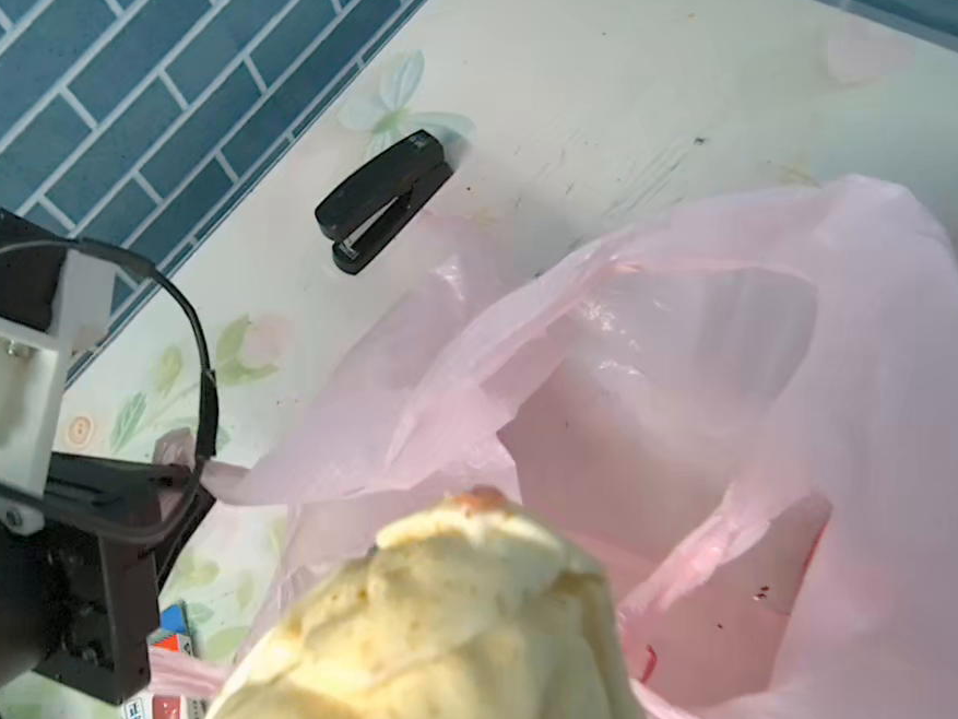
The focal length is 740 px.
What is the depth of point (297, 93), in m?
0.636
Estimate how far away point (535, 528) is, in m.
0.090
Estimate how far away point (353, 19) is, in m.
0.630
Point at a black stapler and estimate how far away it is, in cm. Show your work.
Position in the image: (387, 190)
Endpoints: (333, 244), (437, 140)
Span in pixels = sqrt((437 - 333)^2 + (244 - 140)^2) = 147 px
Actual span: about 10.1 cm
Distance = focal length * actual span / span in pixels = 740 * 10.1 / 147 = 50.8 cm
